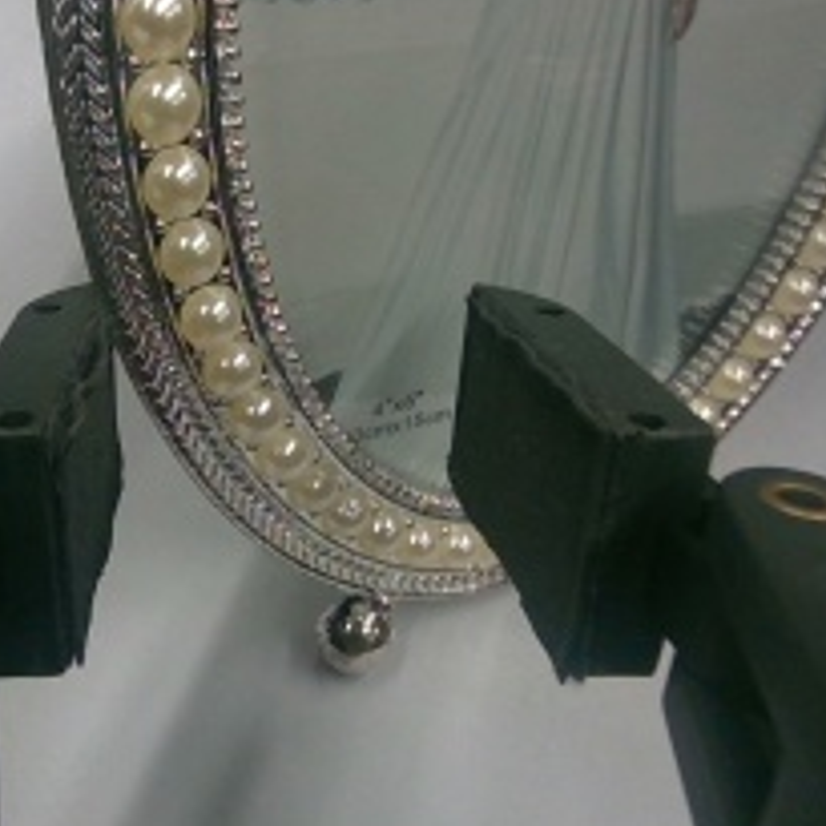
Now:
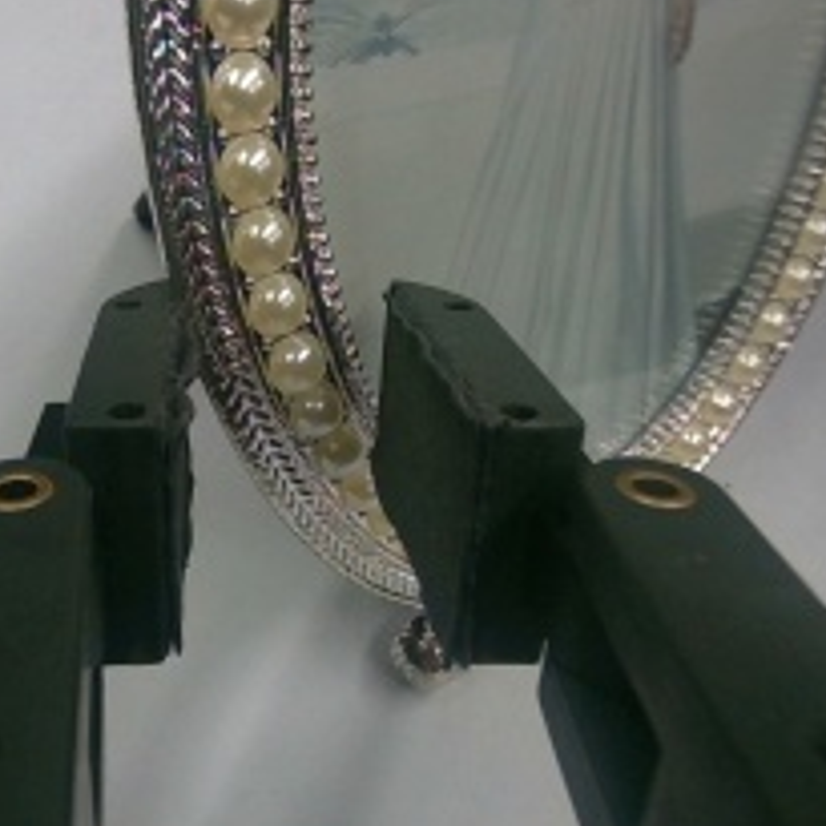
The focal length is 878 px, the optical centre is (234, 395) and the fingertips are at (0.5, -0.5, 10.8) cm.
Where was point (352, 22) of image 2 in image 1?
out of view
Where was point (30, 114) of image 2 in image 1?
out of view
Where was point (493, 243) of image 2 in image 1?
[449, 214]
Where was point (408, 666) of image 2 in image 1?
[330, 649]
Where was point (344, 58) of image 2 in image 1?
out of view
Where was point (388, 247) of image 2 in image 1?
[323, 205]
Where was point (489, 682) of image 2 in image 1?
[419, 663]
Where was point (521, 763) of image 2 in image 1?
[452, 747]
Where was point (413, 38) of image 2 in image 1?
out of view
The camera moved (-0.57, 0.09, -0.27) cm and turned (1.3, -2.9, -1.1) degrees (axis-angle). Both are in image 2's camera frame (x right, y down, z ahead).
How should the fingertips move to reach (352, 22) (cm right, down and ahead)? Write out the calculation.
In image 1: out of view, so can't triangulate
Depth ≈ 10.8 cm
Right of the camera = (x - centre x) * depth / focal length = (352 - 234) * 10.8 / 878 = 1.5 cm
Down from the camera = (y - centre y) * depth / focal length = (22 - 395) * 10.8 / 878 = -4.6 cm
From the fingertips = (right, down, depth) - fingertips = (1.5, -4.6, 10.8) - (0.5, -0.5, 10.8) = (1.0, -4.1, 0.0) cm
Between the fingers? no
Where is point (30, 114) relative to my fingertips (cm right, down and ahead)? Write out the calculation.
In image 1: out of view, so can't triangulate
Depth ≈ 24.5 cm
Right of the camera = (x - centre x) * depth / focal length = (30 - 234) * 24.5 / 878 = -5.7 cm
Down from the camera = (y - centre y) * depth / focal length = (114 - 395) * 24.5 / 878 = -7.8 cm
From the fingertips = (right, down, depth) - fingertips = (-5.7, -7.8, 24.5) - (0.5, -0.5, 10.8) = (-6.2, -7.3, 13.7) cm
Between the fingers? no
